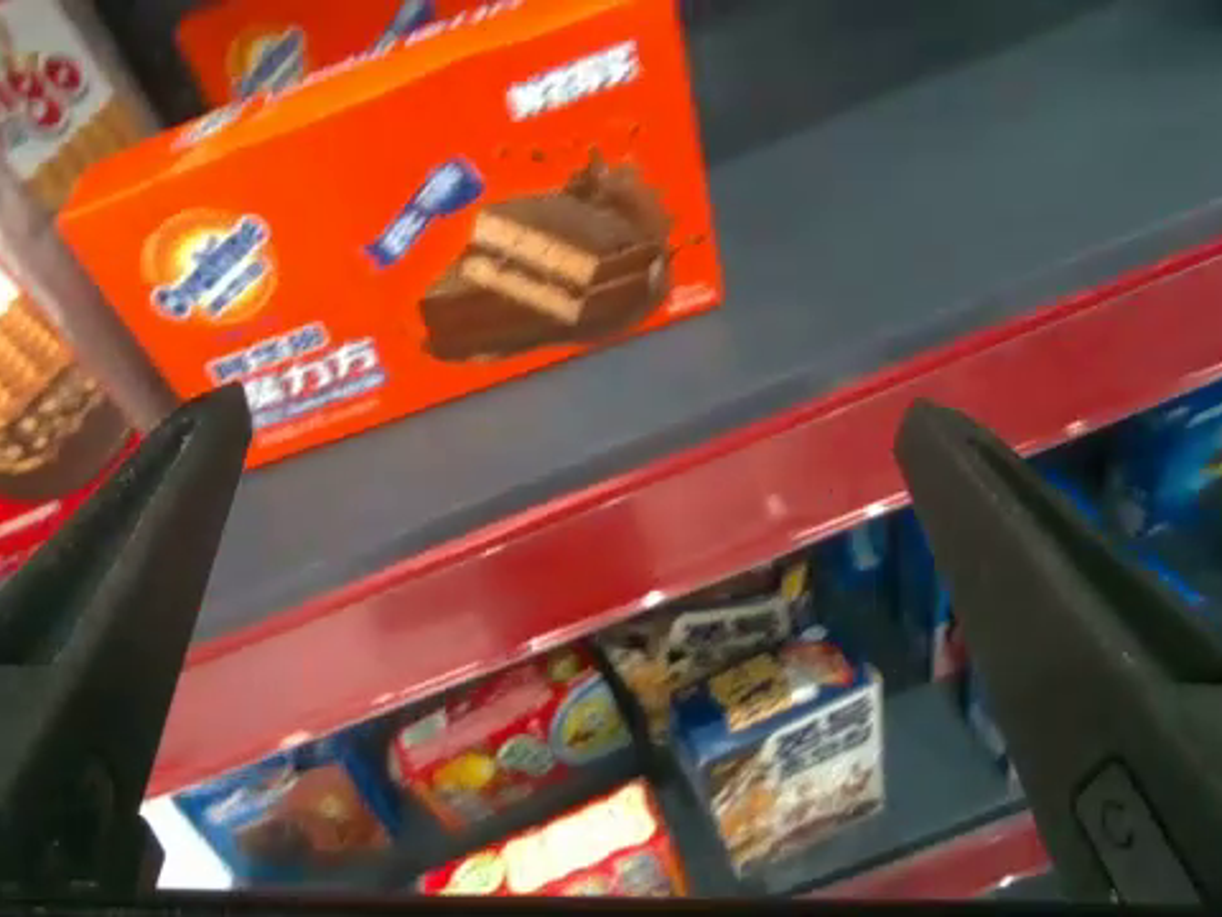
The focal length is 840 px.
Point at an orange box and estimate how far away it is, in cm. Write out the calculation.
Location: (431, 230)
Edges: (127, 325), (695, 122)
Span in pixels = √((695 − 127)² + (325 − 122)²) = 603 px
Physical span ≈ 17.1 cm
Distance from the camera = focal length × physical span / span in pixels = 840 × 17.1 / 603 = 23.8 cm
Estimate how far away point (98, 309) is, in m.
0.263
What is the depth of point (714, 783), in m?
0.444
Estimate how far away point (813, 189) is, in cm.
30.5
